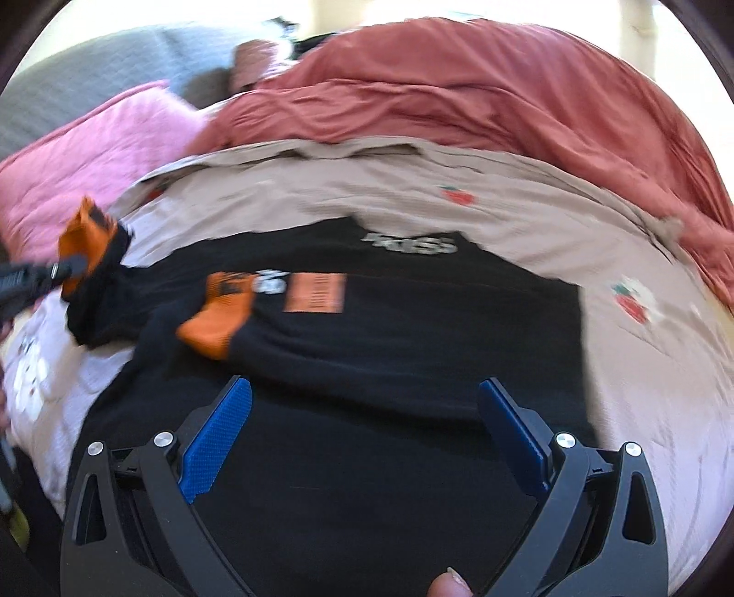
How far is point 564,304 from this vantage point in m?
0.220

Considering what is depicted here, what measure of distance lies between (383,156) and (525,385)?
44.1 cm

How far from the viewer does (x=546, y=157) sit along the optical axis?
434 mm

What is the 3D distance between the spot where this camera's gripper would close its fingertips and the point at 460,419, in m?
0.073

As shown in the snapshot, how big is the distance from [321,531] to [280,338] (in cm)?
13.6

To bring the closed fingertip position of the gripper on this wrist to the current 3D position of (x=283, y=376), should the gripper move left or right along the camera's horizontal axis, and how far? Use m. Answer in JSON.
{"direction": "left", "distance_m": 0.053}

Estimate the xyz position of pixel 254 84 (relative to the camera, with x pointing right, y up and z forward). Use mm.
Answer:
(-425, 846, 787)

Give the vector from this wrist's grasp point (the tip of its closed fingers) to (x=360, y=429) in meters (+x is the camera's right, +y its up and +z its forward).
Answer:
(-0.003, -0.041, 0.032)

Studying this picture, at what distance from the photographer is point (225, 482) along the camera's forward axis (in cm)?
12.7

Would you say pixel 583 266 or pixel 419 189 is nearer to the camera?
pixel 583 266

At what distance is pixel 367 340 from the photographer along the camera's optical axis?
0.656ft

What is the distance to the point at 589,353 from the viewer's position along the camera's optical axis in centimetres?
19.4

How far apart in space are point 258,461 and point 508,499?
153 millimetres

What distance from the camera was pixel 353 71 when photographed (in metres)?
0.461

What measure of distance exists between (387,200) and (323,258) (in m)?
0.145

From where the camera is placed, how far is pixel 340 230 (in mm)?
296

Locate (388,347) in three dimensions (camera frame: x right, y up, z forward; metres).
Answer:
(0.017, -0.032, 0.196)

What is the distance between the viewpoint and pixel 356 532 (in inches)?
4.49

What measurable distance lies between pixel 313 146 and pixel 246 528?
562mm

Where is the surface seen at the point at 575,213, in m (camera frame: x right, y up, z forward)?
(0.363, 0.153, 0.365)

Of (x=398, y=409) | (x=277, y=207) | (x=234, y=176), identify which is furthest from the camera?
(x=234, y=176)

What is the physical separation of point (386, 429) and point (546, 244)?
30.3cm

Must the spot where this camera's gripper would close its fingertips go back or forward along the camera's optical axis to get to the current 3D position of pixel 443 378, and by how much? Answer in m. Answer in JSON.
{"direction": "forward", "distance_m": 0.053}

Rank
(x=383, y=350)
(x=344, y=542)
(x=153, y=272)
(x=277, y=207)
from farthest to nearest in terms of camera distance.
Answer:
(x=277, y=207) > (x=153, y=272) > (x=383, y=350) > (x=344, y=542)

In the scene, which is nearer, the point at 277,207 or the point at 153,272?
the point at 153,272

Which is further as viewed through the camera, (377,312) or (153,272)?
(153,272)

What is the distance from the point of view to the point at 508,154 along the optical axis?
1.412 ft
